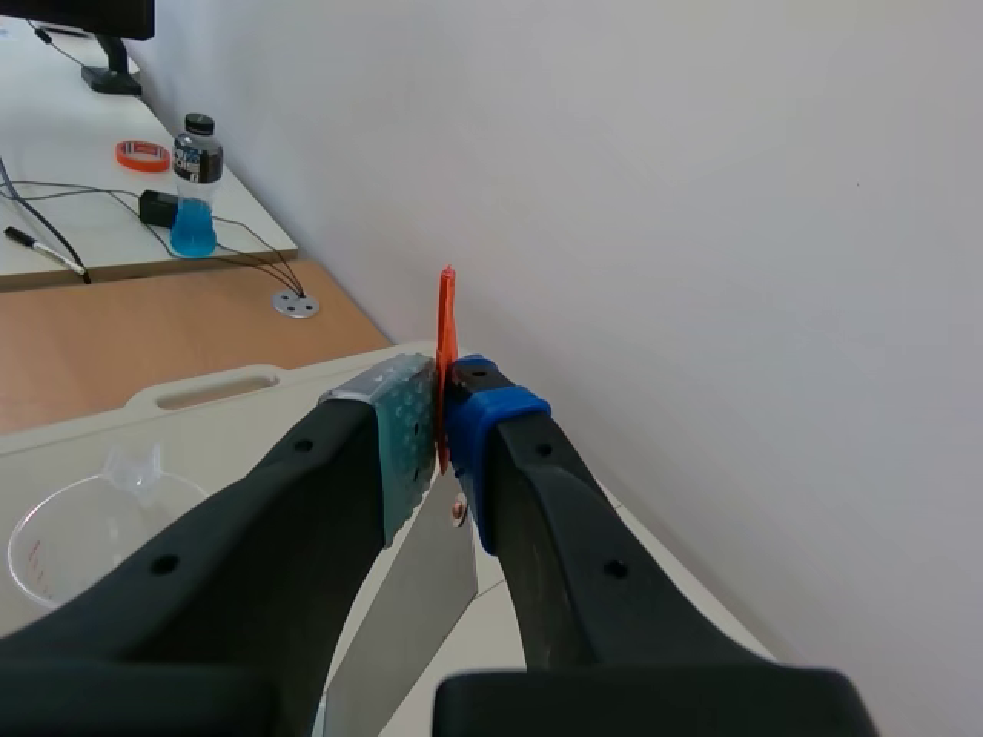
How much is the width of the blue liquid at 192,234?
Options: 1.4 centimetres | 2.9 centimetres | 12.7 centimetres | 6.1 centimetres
6.1 centimetres
